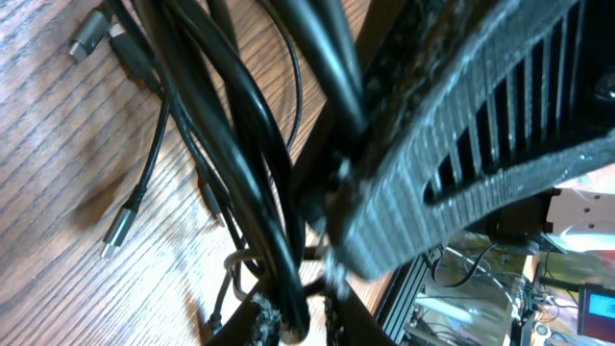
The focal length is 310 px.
Along the gripper's forward direction, how far do the fingertips have left to the black plug @ x=88, y=37? Answer in mm. No need to be exact. Answer: About 111 millimeters along the axis.
How far sideways must you move the gripper to be aligned with the black plug @ x=88, y=37? Answer in mm. No need to be exact. Answer: Estimate: 118 millimeters left.
In the gripper frame, how far must I translate up or down so I'm aligned with the black plug @ x=88, y=37? Answer in mm. No need to be exact. Answer: About 65 millimeters up.
